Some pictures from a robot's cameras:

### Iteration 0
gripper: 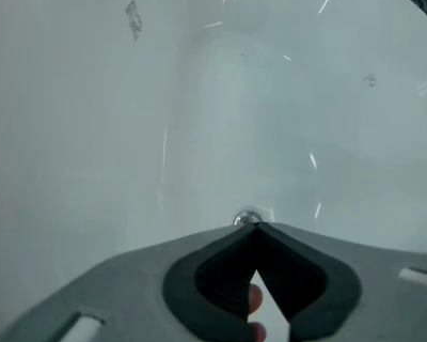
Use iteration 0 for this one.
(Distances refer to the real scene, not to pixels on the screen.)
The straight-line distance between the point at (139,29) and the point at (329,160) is 48 cm.

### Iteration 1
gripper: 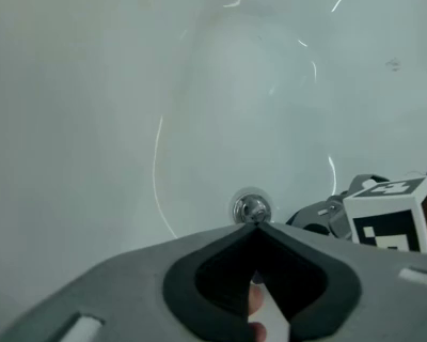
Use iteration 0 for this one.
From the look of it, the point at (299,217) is 34 cm from the camera.
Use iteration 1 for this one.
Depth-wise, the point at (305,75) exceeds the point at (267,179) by 6 cm.
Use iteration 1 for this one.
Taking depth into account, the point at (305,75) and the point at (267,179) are 34 cm apart.
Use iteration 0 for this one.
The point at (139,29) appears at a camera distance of 21 cm.
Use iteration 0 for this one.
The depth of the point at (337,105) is 31 cm.
